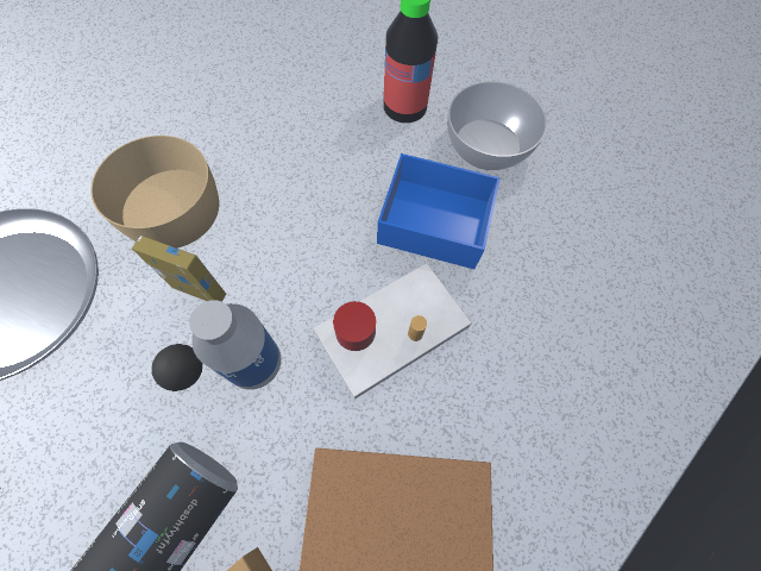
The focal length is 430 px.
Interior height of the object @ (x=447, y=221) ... 4.2 cm
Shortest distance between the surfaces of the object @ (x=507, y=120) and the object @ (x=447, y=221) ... 2.2 cm
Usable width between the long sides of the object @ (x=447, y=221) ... 8.7 cm
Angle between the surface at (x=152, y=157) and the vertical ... 6°
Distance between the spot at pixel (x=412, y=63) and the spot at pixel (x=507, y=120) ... 14.6 cm
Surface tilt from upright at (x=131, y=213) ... 90°
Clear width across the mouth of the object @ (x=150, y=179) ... 11.3 cm
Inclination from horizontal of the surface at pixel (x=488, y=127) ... 0°
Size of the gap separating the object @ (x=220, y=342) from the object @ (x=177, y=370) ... 1.5 cm
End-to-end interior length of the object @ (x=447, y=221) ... 10.5 cm
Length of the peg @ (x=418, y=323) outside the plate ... 3.3 cm
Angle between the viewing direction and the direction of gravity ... 24°
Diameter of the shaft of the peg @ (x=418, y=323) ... 1.5 cm
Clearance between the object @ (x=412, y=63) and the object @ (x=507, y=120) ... 3.6 cm
